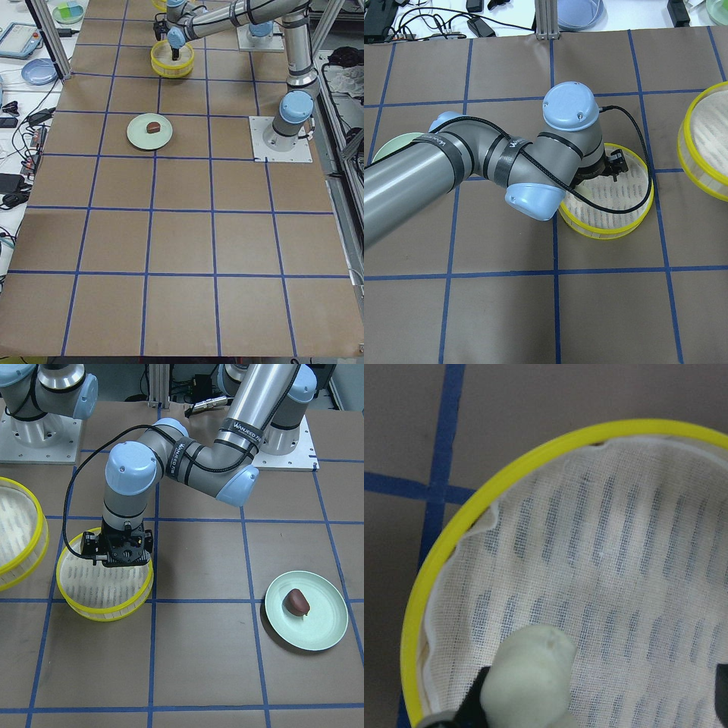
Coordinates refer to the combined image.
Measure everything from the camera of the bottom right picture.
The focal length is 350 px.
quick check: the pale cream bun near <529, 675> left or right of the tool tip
Left.
